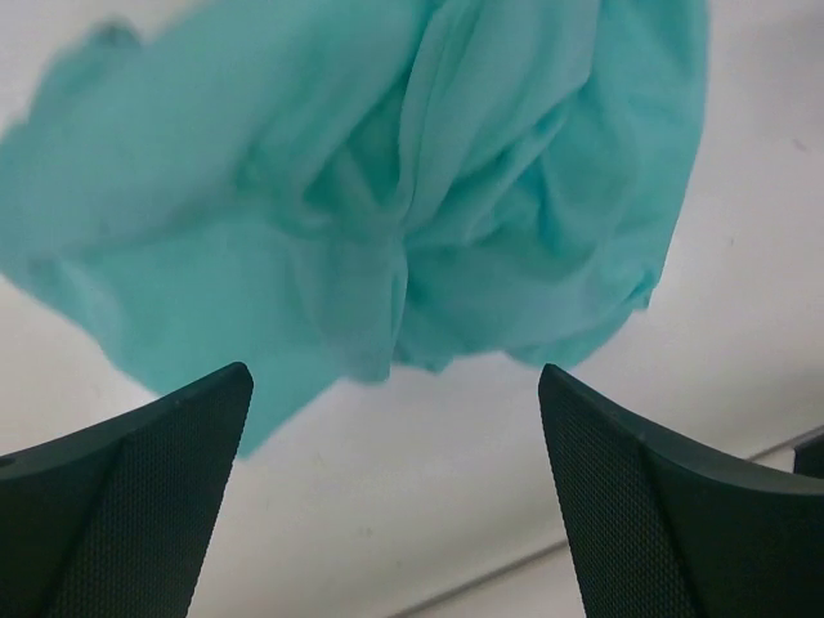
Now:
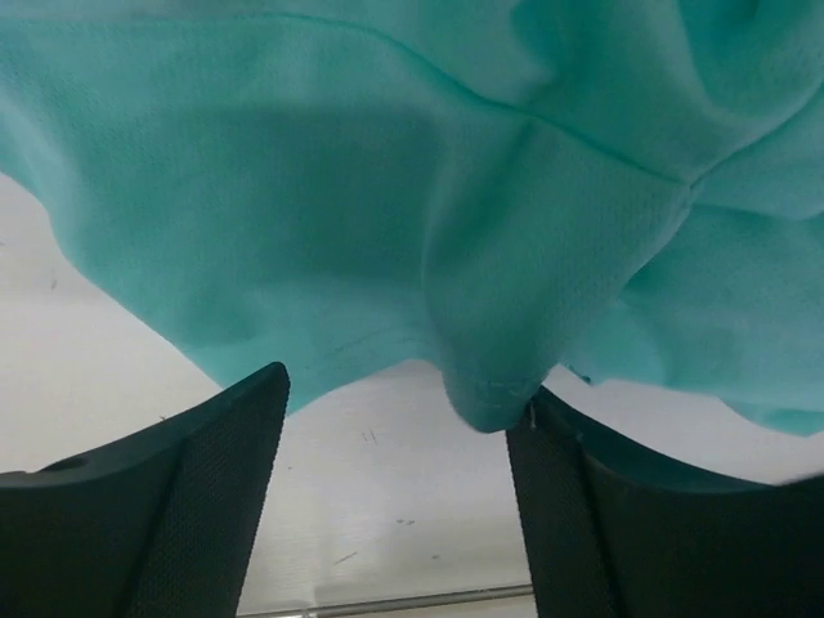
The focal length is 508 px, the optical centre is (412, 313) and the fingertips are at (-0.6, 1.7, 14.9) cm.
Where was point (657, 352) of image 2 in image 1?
[452, 333]
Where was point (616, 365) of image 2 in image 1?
[438, 350]
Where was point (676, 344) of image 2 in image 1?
[458, 325]
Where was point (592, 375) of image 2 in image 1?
[434, 365]
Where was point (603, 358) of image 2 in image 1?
[429, 348]
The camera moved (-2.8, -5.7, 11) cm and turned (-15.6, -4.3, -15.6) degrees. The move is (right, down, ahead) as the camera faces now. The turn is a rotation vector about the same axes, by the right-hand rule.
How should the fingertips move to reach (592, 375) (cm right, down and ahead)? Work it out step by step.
Same point in image 1: (434, 365)
Lens distortion: small
With the camera's turn undone = (434, 365) rotated by (15.6, 4.3, 15.6) degrees = (476, 237)
Disparity in y = 237 − 375 = -138 px
Pixels from centre = 237 − 313 = -76 px
Depth = (focal length × move down − pixels from centre × move ahead) ÷ disparity = (508 × (-5.7) − (-76) × 11) ÷ (-138) = (-2895.6 − (-836)) ÷ (-138) = -2059.6 ÷ (-138) = 14.9 cm
Right of the camera = (x − centre x) × depth ÷ focal length = (592 − 412) × 14.9 ÷ 508 = 5.3 cm
Down from the camera = (y − centre y) × depth ÷ focal length = (375 − 313) × 14.9 ÷ 508 = 1.8 cm
From the fingertips = (right, down, depth) − fingertips = (5.3, 1.8, 14.9) − (-0.6, 1.7, 14.9) = (5.9, 0.1, 0.0) cm
Between the fingers? no
